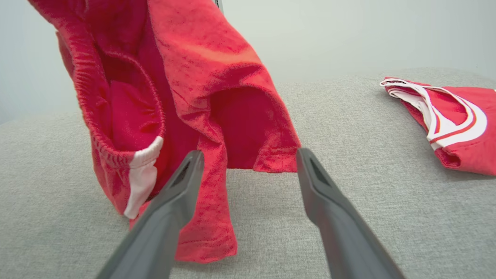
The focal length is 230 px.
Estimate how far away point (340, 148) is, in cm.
25.0
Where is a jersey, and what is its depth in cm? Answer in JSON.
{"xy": [471, 125], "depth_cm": 21.4}
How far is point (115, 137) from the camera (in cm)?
16.3
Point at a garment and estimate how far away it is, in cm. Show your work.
Location: (184, 77)
Edge pixels: (87, 127), (257, 55)
Span in pixels = sqrt((257 - 87)^2 + (127 - 55)^2) = 185 px
Physical span ≈ 11.4 cm
Distance = focal length * physical span / span in pixels = 230 * 11.4 / 185 = 14.2 cm
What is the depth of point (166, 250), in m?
0.068
